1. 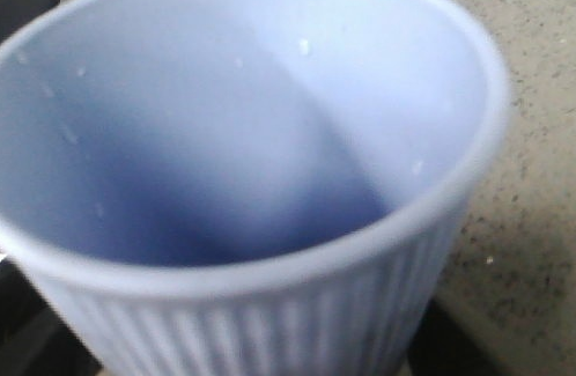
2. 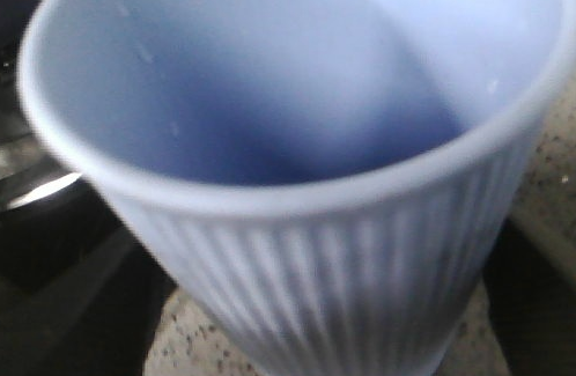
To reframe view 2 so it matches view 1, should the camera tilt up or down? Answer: up
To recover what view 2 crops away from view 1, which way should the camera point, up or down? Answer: up
